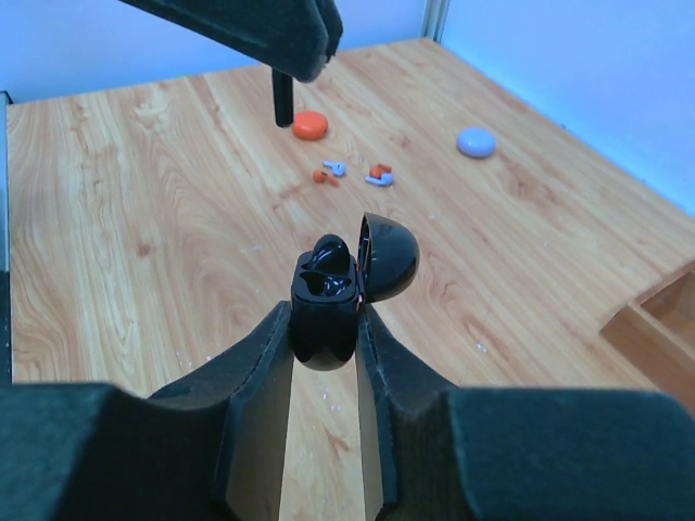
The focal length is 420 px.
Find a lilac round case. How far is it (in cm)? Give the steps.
Position in the image: (476, 142)
Endpoints: (456, 143), (495, 143)
Apparent span = 495 - 456 = 39 px
Actual span ≈ 5.0 cm
Depth = focal length × actual span / apparent span = 420 × 5.0 / 39 = 53.8 cm
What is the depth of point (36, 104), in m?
0.57
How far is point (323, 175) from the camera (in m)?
0.50
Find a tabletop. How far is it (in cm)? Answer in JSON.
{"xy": [130, 217], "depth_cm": 44.4}
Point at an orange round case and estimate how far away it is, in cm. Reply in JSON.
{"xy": [311, 124], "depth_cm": 54.9}
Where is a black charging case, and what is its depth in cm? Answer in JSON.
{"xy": [389, 255], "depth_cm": 12.1}
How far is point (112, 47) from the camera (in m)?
0.61
